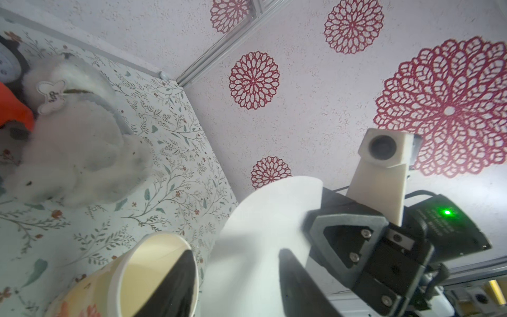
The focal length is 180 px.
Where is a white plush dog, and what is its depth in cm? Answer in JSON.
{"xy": [87, 163], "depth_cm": 20.3}
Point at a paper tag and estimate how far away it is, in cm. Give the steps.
Location: (50, 89)
Edges: (51, 82), (52, 111)
Apparent size = sqrt((52 - 51)^2 + (111 - 82)^2) = 29 px
True size ≈ 3.8 cm
Depth = focal length * true size / apparent size = 180 * 3.8 / 29 = 23.6 cm
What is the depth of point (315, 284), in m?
0.07
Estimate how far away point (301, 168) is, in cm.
69.7
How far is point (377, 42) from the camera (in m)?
0.57
